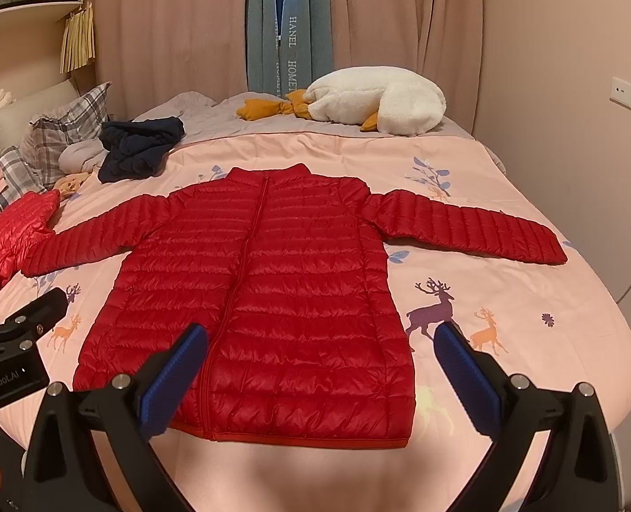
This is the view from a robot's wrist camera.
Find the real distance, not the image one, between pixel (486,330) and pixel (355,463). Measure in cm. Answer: 23.5 centimeters
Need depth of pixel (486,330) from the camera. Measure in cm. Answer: 30.4 centimeters
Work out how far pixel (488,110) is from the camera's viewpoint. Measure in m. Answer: 1.161 meters
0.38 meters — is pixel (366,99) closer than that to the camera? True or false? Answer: false
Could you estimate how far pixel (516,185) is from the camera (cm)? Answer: 105.6 centimeters
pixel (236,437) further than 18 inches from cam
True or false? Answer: false
